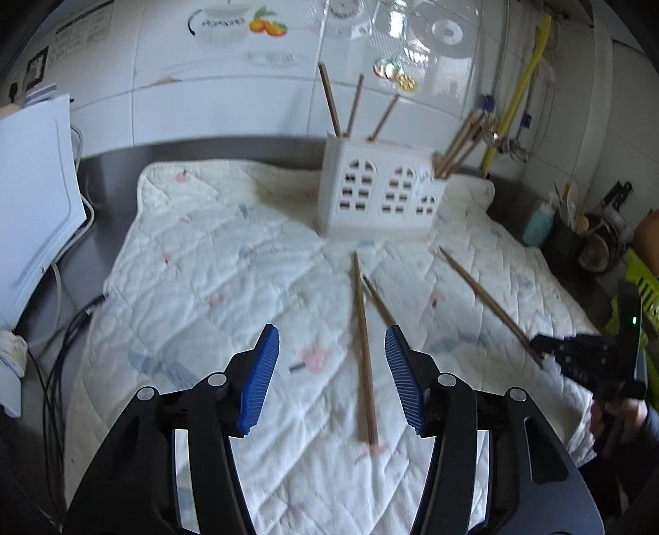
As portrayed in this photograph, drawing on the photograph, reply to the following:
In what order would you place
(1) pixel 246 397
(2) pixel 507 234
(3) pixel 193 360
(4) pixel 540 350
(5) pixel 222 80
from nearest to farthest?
(1) pixel 246 397, (3) pixel 193 360, (4) pixel 540 350, (5) pixel 222 80, (2) pixel 507 234

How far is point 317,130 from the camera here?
1.352ft

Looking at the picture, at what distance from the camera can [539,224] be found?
0.48 m

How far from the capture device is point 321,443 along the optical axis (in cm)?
14.9

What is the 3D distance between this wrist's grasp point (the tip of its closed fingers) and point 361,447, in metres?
0.10

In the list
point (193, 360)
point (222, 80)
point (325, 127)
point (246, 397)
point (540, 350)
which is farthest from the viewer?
point (325, 127)

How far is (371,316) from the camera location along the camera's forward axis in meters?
0.25

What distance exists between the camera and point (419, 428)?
6.3 cm

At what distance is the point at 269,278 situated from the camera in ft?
0.90

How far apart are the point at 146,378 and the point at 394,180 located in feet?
1.17

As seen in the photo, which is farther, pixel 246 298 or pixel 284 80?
pixel 284 80

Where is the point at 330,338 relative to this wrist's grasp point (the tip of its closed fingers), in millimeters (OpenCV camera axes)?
(-1, 31, 95)

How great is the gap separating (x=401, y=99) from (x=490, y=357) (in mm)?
459

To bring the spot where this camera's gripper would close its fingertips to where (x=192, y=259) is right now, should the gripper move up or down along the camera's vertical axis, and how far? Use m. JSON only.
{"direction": "up", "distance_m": 0.042}

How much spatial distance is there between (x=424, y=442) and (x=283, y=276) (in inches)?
8.65

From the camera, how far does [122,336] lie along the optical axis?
0.17 metres

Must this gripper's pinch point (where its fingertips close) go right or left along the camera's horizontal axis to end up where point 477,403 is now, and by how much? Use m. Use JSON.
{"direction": "right", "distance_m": 0.048}

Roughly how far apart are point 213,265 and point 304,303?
0.12 meters

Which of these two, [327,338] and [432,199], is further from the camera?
[432,199]

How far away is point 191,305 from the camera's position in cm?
22.4

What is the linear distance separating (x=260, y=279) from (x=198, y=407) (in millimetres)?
219

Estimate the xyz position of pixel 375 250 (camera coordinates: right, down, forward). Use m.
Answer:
(0.061, -0.022, 0.354)

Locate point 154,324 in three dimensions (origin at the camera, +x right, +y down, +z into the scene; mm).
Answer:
(-170, 56, 195)

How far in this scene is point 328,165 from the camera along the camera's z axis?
31.5 centimetres

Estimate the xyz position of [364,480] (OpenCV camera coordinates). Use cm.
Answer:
(2.3, 14.8, 12.8)

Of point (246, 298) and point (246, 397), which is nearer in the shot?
point (246, 397)

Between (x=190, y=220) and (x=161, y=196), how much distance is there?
0.09 metres
